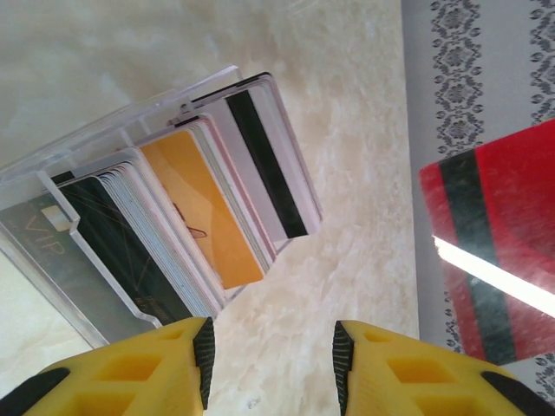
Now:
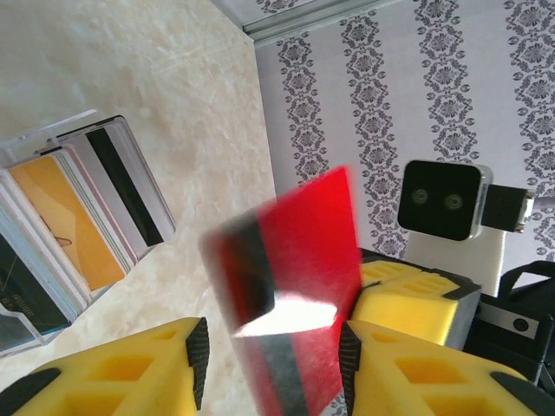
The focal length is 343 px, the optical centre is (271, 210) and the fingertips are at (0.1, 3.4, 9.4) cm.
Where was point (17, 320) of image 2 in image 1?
[151, 324]
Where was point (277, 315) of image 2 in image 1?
out of view
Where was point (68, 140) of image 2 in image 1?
[205, 107]
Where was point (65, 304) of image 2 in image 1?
[199, 310]
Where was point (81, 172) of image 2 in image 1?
[219, 148]
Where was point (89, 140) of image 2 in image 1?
[229, 106]
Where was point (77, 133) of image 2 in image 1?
[215, 96]
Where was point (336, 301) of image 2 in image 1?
out of view
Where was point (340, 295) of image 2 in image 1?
out of view
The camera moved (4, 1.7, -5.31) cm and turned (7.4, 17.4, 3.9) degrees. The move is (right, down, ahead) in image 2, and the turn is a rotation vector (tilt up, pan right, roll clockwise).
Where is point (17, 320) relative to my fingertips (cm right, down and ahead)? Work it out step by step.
Same point in image 1: (151, 324)
Lens distortion: small
Without the rotation = (151, 324) rotated by (-7.4, -17.4, -3.9) degrees = (15, 416)
Parallax in y = 416 - 320 = 96 px
Pixels from centre = 416 - 210 = 206 px
Depth = (focal length * move down - pixels from centre * move ahead) / parallax = (343 * 1.7 - 206 * (-5.31)) / 96 = (583.1 - (-1093.86)) / 96 = 1676.96 / 96 = 17.5 cm
Right of the camera ~ -13.2 cm
Down from the camera ~ 5.6 cm
From the fingertips = (right, down, depth) - fingertips = (-13.2, 5.6, 17.5) - (0.1, 3.4, 9.4) = (-13.3, 2.2, 8.1) cm
Between the fingers? no
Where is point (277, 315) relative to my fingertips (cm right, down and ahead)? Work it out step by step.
Same point in image 1: out of view, so can't triangulate
Depth by eye ~ 9.4 cm
Right of the camera = (x - centre x) * depth / focal length = (277 - 271) * 9.4 / 343 = 0.2 cm
Down from the camera = (y - centre y) * depth / focal length = (315 - 210) * 9.4 / 343 = 2.9 cm
From the fingertips = (right, down, depth) - fingertips = (0.2, 2.9, 9.4) - (0.1, 3.4, 9.4) = (0.1, -0.5, 0.0) cm
Between the fingers? yes
